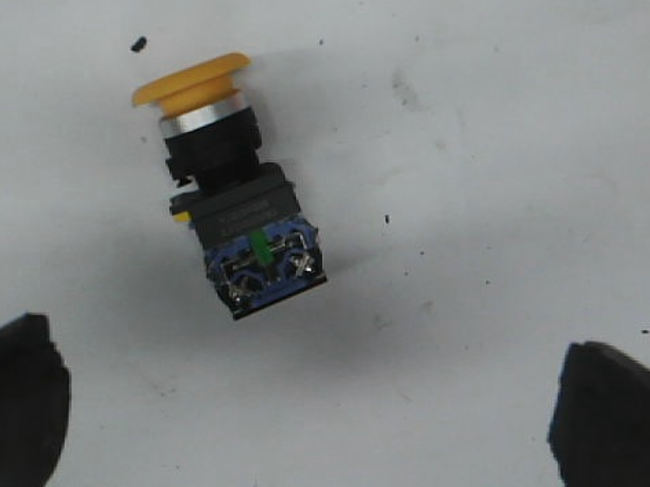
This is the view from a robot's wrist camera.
I want to know how far the surface at <62, 26> is from the camera. I need it in millimetres.
Answer: The estimated depth of the surface at <62, 26> from the camera is 218 mm.
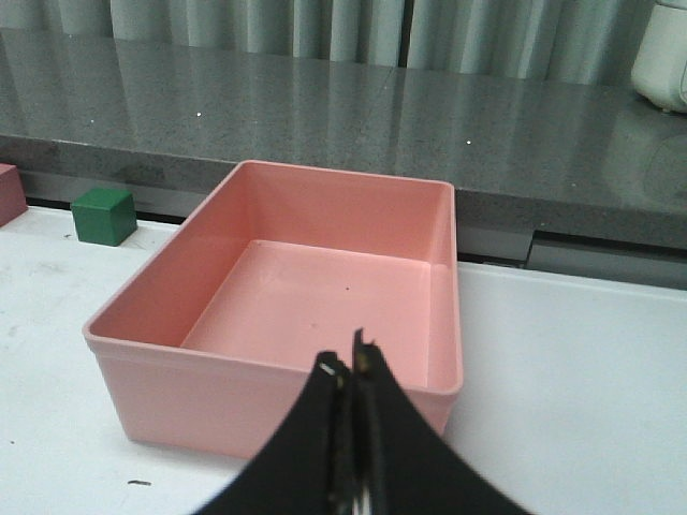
I want to know how far the surface at <599, 47> is from the camera. I need it in millimetres.
Answer: The estimated depth of the surface at <599, 47> from the camera is 1046 mm.
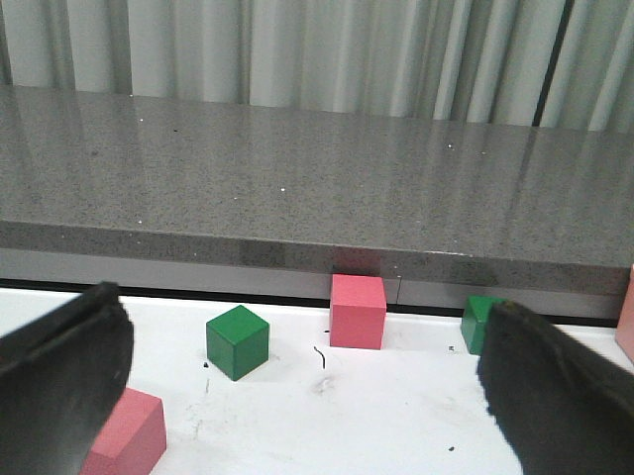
I want to know how far the surface at <132, 197> is from the camera. I need it in millimetres.
Answer: The estimated depth of the surface at <132, 197> from the camera is 653 mm.
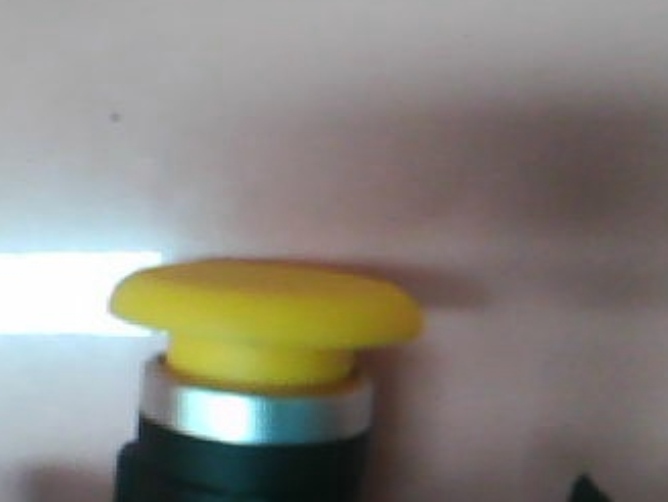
I want to know how far the surface at <568, 74> is from the camera. I need it in millimetres.
Answer: The estimated depth of the surface at <568, 74> from the camera is 147 mm.
